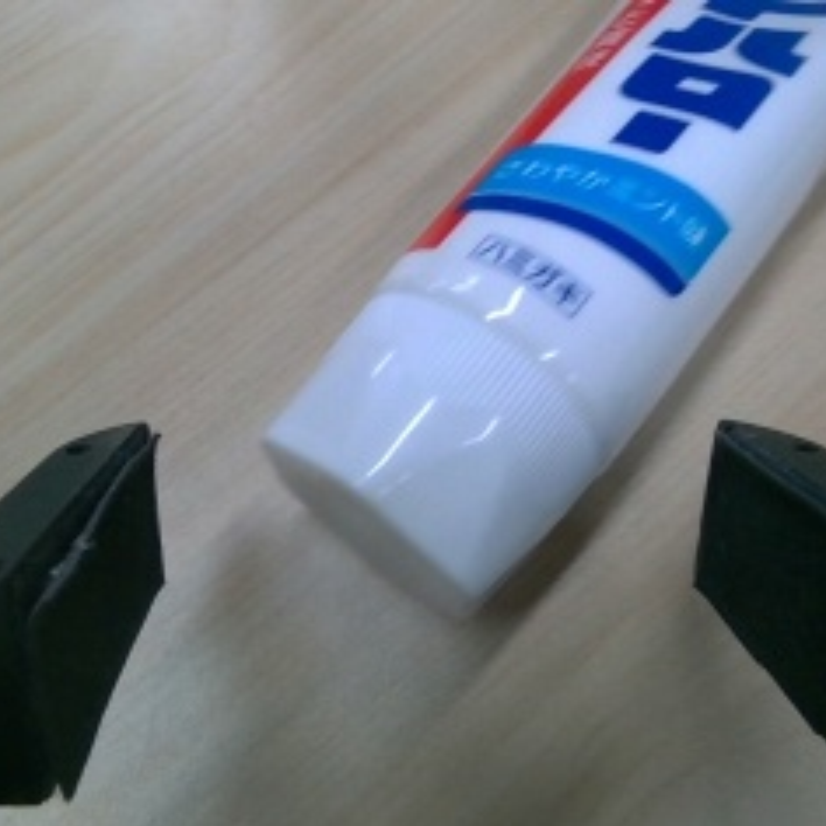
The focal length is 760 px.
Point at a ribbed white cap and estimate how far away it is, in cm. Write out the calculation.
Pixel: (439, 474)
Edge pixels: (329, 355), (542, 538)
Span in the image = sqrt((542 - 329)**2 + (538 - 355)**2) = 281 px
Real span ~ 3.5 cm
Depth = focal length * real span / span in the image = 760 * 3.5 / 281 = 9.5 cm
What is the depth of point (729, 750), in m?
0.115
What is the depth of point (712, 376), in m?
0.131
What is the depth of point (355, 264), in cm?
14.2
